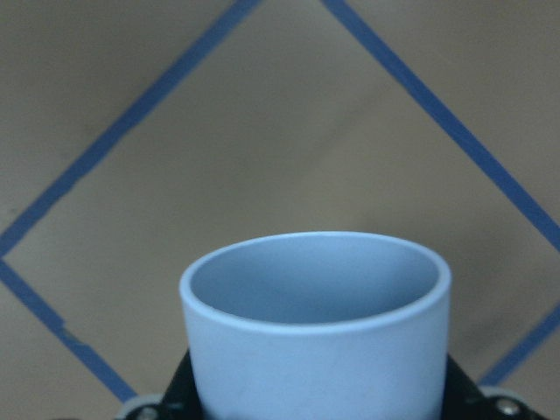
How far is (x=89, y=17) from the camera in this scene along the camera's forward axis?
0.224 metres

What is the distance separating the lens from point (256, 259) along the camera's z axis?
168 mm

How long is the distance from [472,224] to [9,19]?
0.283m

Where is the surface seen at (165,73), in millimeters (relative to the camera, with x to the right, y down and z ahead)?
(-64, -76, 225)

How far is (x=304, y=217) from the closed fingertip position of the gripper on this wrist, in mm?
87

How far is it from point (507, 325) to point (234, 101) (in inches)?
7.87

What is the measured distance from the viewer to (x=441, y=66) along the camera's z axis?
0.225 metres

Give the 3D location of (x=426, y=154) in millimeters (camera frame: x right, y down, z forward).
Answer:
(81, -32, 227)

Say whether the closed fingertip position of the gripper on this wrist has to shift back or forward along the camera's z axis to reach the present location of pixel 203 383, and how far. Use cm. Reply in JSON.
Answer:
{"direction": "back", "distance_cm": 4.3}

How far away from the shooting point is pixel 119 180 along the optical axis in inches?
8.93

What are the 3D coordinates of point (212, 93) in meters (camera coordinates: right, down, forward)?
(-0.038, -0.066, 0.225)

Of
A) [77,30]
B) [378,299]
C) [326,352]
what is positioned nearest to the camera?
[326,352]

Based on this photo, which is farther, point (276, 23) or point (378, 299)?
point (276, 23)

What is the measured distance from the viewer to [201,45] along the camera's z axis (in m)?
0.225

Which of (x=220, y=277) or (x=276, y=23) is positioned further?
(x=276, y=23)

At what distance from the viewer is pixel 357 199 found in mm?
228

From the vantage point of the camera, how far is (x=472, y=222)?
22.9 cm

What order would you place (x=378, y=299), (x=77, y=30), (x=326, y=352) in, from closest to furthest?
(x=326, y=352) < (x=378, y=299) < (x=77, y=30)

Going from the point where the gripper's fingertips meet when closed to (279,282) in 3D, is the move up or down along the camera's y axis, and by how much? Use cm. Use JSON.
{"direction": "up", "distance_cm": 2.9}

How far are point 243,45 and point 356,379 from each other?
0.615 ft

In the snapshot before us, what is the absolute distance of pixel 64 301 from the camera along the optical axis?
229mm

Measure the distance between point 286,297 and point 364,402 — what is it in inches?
2.57

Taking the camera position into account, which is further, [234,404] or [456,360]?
[456,360]

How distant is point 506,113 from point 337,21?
107 millimetres

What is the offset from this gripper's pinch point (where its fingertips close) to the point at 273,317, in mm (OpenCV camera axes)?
(-15, -16, 2)

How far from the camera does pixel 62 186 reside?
8.93 inches

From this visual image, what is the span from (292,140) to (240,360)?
147 mm
